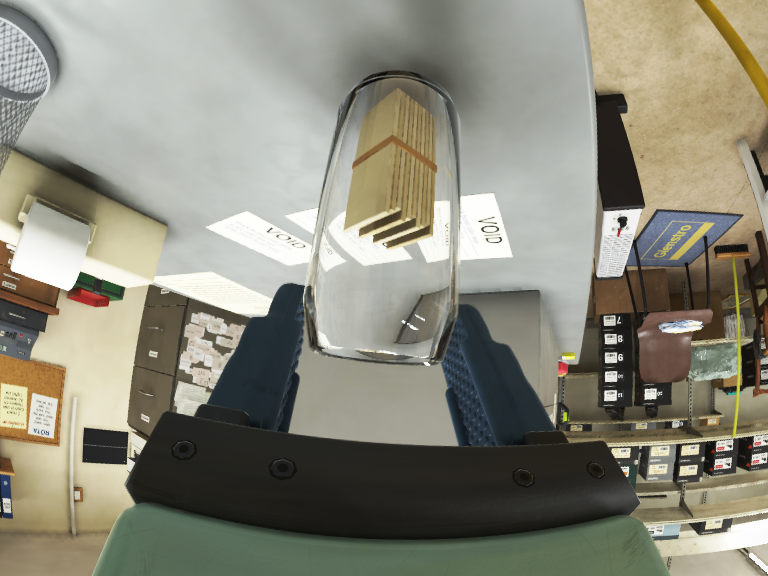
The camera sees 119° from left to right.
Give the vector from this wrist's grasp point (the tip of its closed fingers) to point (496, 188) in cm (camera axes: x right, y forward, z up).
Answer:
(8.3, 9.7, 8.6)

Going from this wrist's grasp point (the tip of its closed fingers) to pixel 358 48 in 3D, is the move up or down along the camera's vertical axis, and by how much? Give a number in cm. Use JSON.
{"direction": "up", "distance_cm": 12.4}

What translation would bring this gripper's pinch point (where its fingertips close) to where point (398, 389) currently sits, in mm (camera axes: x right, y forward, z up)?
(24, 364, -130)

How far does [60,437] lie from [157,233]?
2.80 metres

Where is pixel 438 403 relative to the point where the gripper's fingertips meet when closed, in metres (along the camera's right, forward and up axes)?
(0.077, 0.330, -0.141)

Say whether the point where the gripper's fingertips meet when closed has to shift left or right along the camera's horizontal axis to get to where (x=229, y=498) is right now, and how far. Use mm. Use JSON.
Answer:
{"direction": "left", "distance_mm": 21}

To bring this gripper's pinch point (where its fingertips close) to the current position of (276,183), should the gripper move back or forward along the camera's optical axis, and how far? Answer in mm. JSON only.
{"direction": "forward", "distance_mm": 117}

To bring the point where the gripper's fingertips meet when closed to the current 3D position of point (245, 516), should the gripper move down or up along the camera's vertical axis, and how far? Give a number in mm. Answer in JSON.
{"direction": "down", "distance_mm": 19}

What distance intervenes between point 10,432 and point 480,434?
303.4 centimetres

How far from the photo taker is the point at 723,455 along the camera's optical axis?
1.52 meters

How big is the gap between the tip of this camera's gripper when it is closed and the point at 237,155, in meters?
0.17

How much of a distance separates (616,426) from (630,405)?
202.9 cm

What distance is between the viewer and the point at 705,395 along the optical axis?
3029mm

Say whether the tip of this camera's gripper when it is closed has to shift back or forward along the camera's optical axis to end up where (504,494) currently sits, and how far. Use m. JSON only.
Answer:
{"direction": "back", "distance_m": 0.097}

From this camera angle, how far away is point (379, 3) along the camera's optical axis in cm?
12.0

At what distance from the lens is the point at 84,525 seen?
1771 mm

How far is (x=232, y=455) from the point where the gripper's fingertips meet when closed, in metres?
0.10

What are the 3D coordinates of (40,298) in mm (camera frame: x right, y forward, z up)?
(-1911, 1439, -58)

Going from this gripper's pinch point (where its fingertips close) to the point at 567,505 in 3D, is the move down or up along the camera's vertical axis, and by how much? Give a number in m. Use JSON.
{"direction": "down", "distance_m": 0.024}

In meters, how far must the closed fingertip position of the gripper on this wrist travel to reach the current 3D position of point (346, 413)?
0.43
